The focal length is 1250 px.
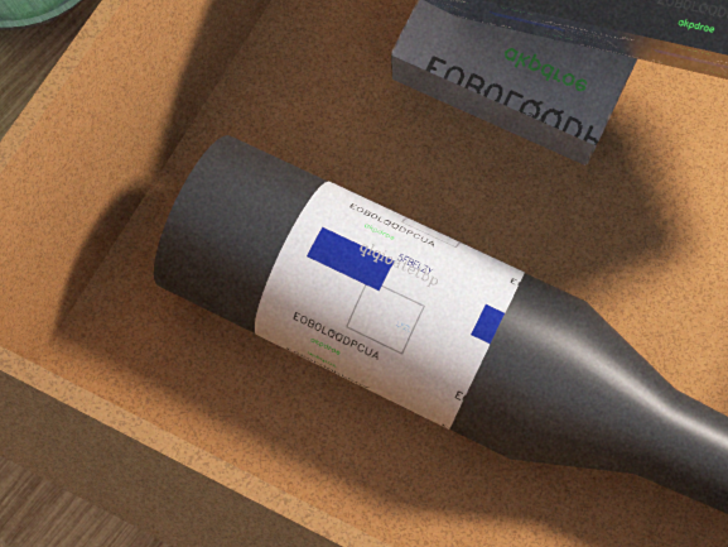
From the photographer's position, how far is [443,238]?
428 millimetres

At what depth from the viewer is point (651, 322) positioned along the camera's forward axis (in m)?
0.477

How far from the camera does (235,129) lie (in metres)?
0.498

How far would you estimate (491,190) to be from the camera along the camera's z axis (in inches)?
19.52

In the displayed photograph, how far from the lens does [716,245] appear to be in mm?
493

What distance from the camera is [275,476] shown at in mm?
440

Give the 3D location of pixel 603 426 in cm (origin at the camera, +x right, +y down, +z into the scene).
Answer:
(7.7, 4.9, 40.8)

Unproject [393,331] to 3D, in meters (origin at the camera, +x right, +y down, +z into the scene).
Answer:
(0.009, 0.019, 0.409)

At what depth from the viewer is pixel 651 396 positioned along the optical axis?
41.2 centimetres

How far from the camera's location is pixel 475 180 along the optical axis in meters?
0.497

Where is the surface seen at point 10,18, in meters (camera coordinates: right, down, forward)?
(-0.146, -0.105, 0.510)

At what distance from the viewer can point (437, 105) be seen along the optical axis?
1.674 feet
